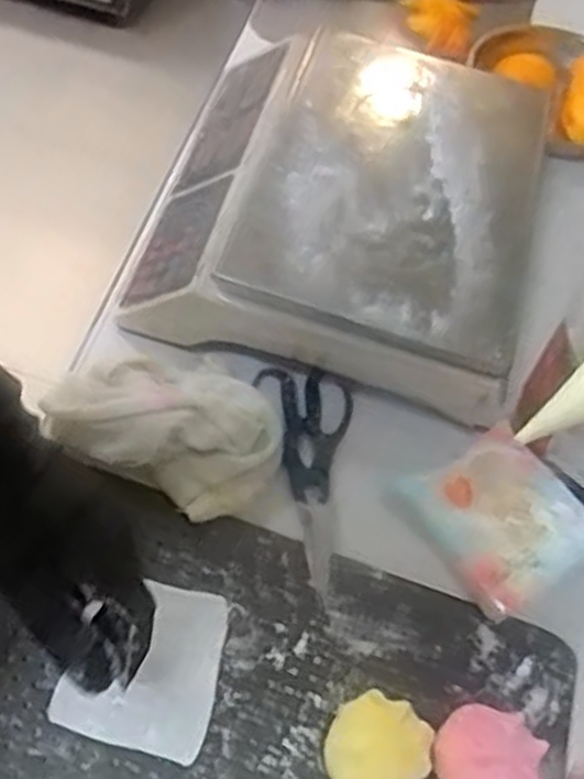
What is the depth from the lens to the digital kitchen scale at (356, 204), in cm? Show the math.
Opposite edges: (173, 173), (529, 270)
True size across the view ≈ 32.4 cm
Apparent size = √((529 − 173)² + (270 − 173)²) = 369 px
Focal length ≈ 870 px
Depth = focal length × true size / apparent size = 870 × 32.4 / 369 = 76.4 cm
